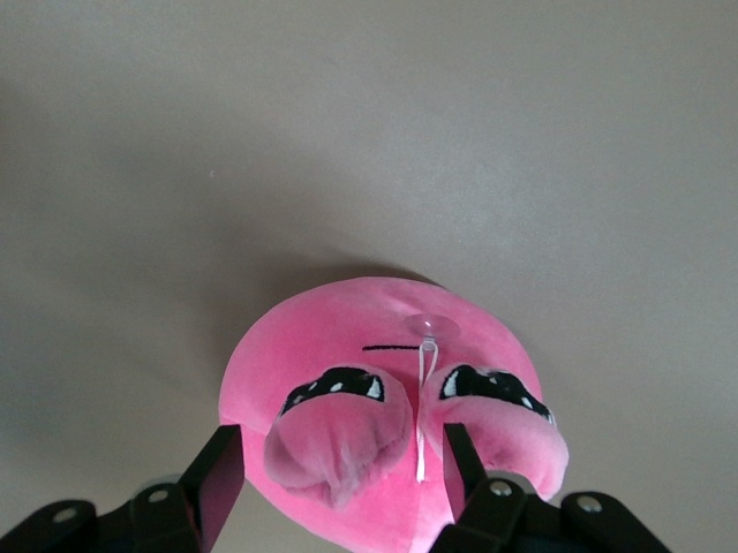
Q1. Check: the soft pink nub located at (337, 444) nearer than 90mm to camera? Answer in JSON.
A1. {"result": false}

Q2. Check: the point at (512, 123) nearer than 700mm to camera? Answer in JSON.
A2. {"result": true}

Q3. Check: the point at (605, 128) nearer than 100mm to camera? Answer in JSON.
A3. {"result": false}

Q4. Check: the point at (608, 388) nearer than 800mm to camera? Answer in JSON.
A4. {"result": true}

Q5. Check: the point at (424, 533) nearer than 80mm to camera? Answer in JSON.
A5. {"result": false}

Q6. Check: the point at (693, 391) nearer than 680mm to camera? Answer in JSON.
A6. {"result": true}

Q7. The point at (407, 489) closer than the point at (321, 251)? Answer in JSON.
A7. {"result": true}

